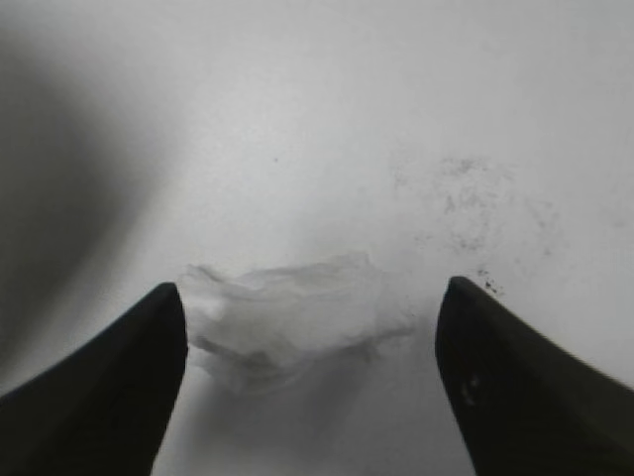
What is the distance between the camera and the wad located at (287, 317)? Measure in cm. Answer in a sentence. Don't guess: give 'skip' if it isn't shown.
From the viewpoint of this photo, the wad located at (287, 317) is 16.0 cm away.
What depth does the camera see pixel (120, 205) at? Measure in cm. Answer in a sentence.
Along the camera's viewing axis, pixel (120, 205) is 16.4 cm out.
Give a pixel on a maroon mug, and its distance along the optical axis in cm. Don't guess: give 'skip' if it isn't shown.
skip
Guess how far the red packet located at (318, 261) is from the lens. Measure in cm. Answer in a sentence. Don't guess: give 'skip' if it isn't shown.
skip
